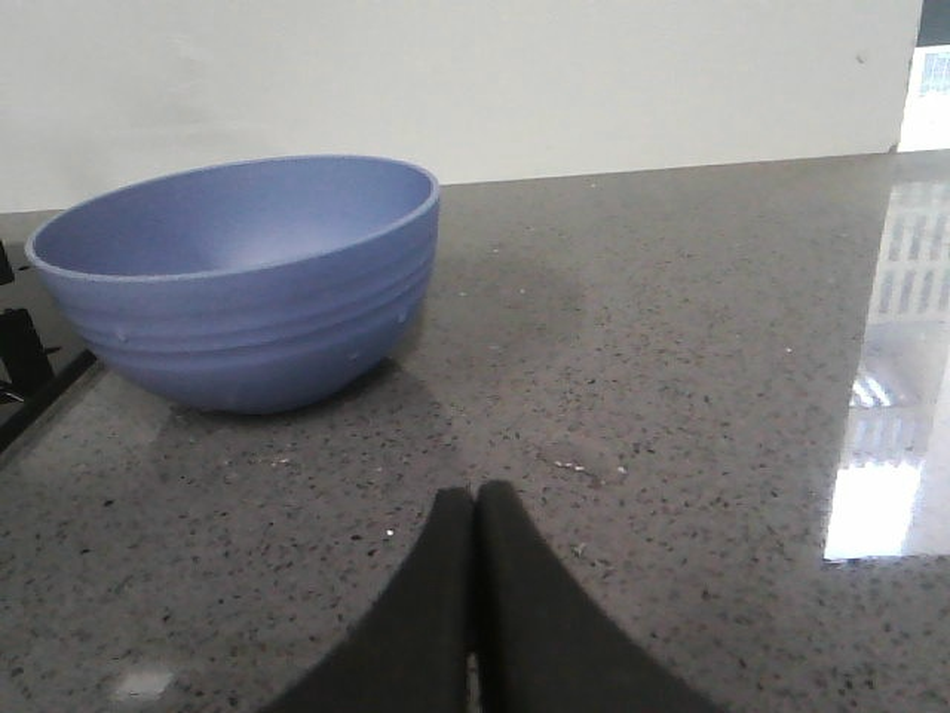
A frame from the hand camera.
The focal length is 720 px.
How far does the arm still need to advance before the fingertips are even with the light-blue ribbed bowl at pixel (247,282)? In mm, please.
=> 110
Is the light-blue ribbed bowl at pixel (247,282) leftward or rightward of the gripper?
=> left
